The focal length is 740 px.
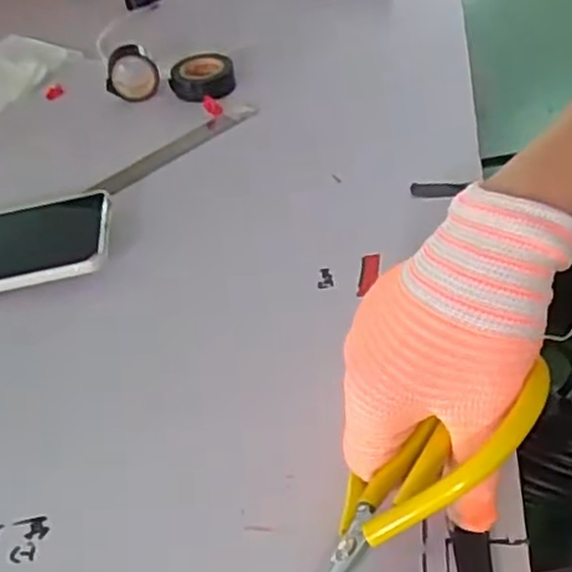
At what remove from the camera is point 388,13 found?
77.5 centimetres

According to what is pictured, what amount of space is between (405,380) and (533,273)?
0.204ft

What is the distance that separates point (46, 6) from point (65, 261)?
0.530 meters

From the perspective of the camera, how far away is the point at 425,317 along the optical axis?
0.279 meters

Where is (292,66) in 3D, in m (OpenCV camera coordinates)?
(0.008, -0.223, 0.785)

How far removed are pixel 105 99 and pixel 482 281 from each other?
475 mm

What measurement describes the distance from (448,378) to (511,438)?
0.108 ft

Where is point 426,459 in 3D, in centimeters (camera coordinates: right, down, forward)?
(5.8, 7.2, 29.5)

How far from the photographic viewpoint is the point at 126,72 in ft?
2.082

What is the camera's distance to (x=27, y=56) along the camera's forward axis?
2.370 ft

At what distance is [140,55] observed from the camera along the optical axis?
24.68 inches

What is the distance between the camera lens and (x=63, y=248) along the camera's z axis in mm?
463

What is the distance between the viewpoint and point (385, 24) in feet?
2.554

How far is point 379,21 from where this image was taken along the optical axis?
0.777 meters

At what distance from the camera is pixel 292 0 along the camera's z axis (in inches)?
30.62

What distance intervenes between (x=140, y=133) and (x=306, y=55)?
222 mm

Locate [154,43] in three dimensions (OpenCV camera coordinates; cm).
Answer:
(-12.6, -23.0, 74.3)
